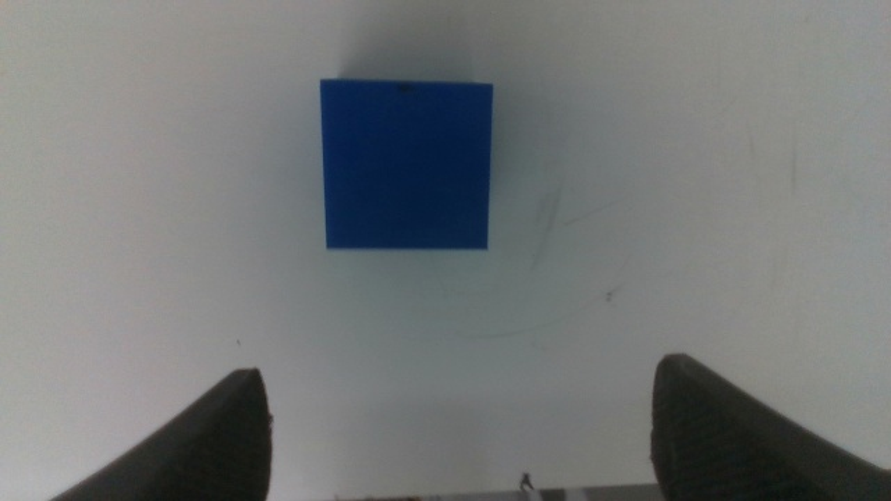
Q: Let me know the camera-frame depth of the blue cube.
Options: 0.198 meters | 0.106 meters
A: 0.198 meters
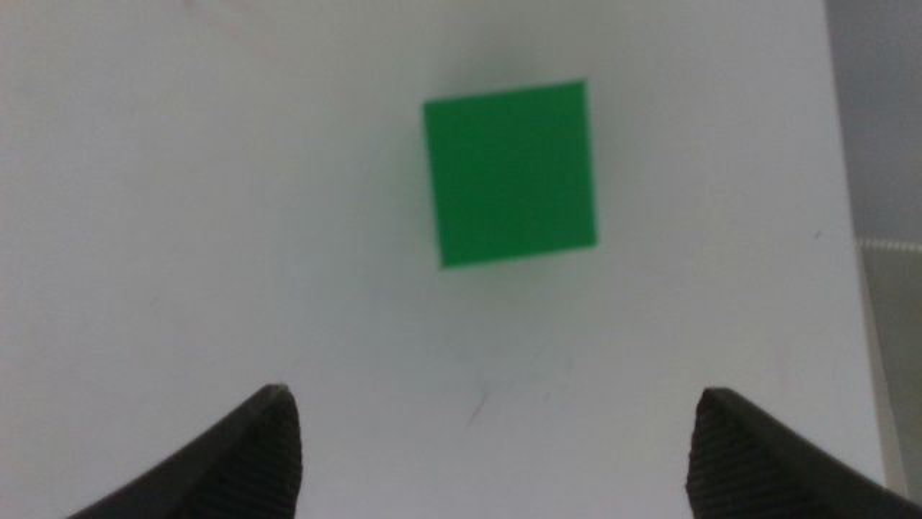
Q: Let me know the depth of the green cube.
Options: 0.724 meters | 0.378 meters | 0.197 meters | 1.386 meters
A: 0.197 meters
